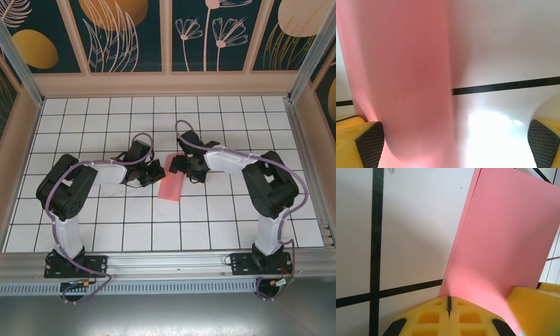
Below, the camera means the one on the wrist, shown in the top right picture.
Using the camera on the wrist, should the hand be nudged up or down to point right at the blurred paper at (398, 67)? Up.
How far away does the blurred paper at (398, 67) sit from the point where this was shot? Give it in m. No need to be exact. 0.11m.
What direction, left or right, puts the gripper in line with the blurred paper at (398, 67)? Left.
